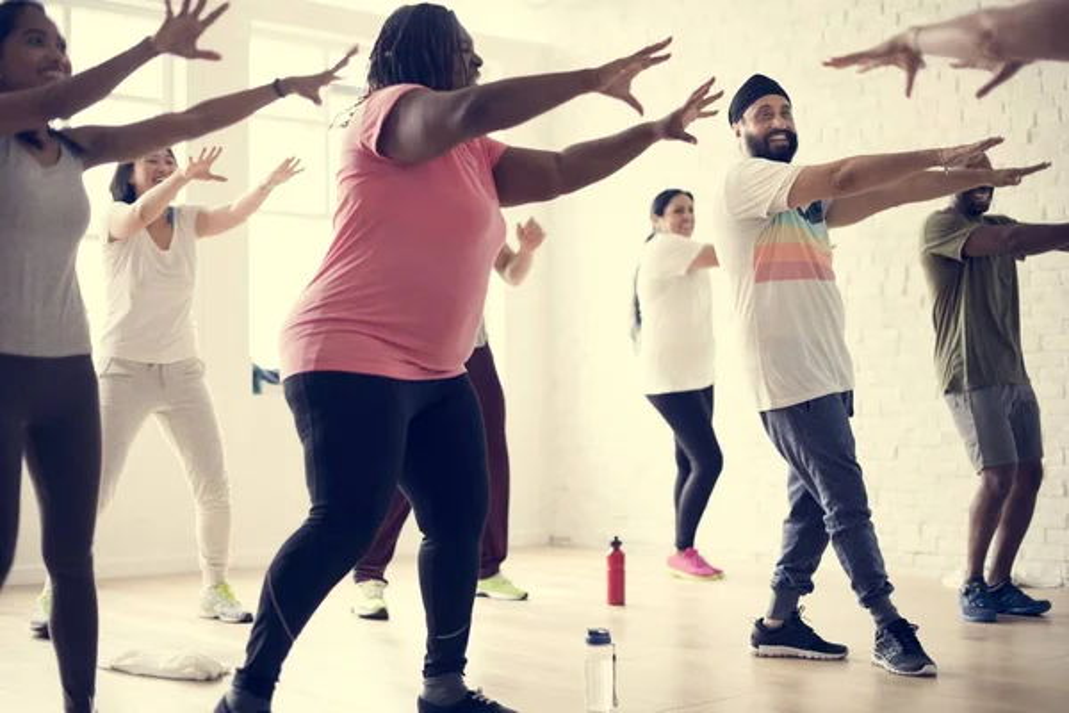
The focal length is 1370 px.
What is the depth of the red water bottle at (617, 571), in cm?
515.6
